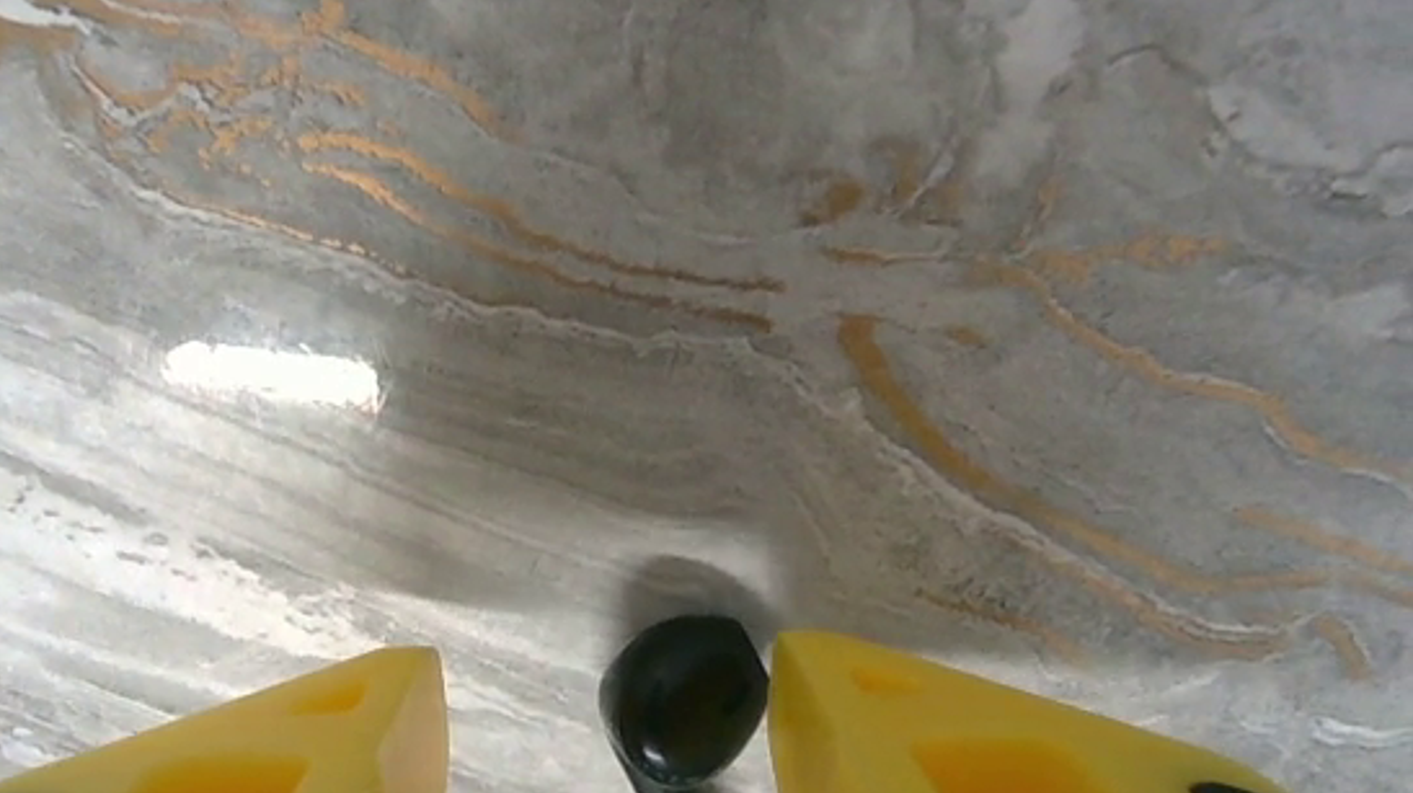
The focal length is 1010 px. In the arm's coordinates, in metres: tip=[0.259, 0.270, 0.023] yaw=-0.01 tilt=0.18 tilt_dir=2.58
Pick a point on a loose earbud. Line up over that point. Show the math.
Loose earbud: at (683, 703)
Spot straight below the gripper: (616, 636)
Offset right in the image ~ 0.007 m
Offset up in the image ~ -0.004 m
Image right, in the arm's axes = (cos(yaw), sin(yaw)) = (cos(-0.01), sin(-0.01)) = (1.000, -0.010)
Image up, in the arm's axes = (-sin(yaw), cos(yaw)) = (0.010, 1.000)
Move = offset right * image right + offset up * image up = 0.007 * (1.000, -0.010) + (-0.004) * (0.010, 1.000) = (0.007, -0.004) m
New position = tip + move = (0.259, 0.270) + (0.007, -0.004) = (0.266, 0.266) m
Distance to move = sqrt(0.007**2 + (-0.004)**2) = 0.008 m
Lined up already (within 0.02 m)? 0.008 < 0.02, so yes
